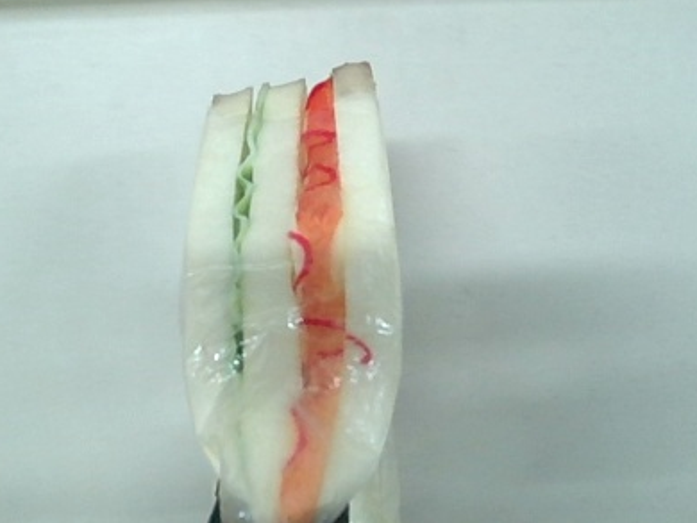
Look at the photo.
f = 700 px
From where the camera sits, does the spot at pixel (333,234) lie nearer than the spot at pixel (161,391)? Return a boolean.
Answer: true
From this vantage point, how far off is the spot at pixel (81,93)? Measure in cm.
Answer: 27.1 centimetres
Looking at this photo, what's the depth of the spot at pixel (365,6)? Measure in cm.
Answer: 27.2 centimetres
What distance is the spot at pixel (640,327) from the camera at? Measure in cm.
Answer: 29.8 centimetres
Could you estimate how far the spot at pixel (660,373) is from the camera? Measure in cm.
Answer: 30.2 centimetres
